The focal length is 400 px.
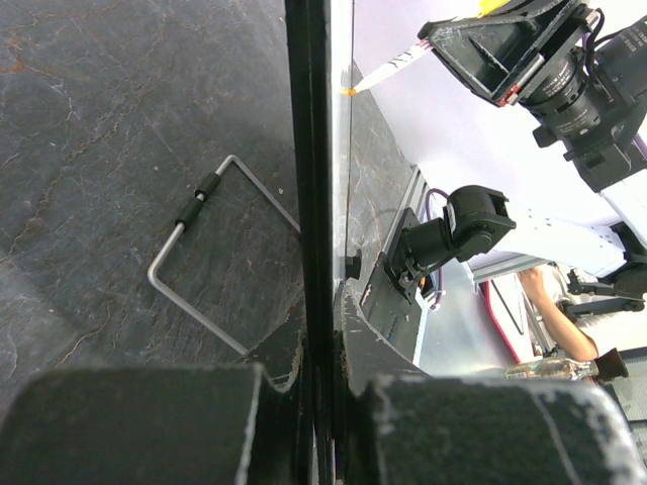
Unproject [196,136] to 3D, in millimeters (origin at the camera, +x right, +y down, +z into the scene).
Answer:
(-105, -84, 311)

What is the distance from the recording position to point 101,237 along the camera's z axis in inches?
8.61

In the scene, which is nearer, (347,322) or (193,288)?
(347,322)

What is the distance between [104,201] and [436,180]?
728 millimetres

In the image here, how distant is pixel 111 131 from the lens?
0.809 feet

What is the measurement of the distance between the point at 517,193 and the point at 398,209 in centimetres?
32.3

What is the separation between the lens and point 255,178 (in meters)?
0.355

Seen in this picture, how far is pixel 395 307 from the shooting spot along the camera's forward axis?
1.657ft

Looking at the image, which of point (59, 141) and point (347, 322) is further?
point (59, 141)

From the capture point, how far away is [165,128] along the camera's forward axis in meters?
0.285

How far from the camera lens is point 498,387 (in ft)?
0.106

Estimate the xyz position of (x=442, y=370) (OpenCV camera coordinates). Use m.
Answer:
(0.160, 0.180, 0.562)

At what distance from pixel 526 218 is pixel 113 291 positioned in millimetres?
497

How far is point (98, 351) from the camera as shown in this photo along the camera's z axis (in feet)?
0.648

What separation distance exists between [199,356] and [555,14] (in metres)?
0.377

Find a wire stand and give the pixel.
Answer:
(166,250)

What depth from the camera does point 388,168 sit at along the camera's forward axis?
2.264ft

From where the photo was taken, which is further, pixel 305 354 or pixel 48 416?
pixel 305 354
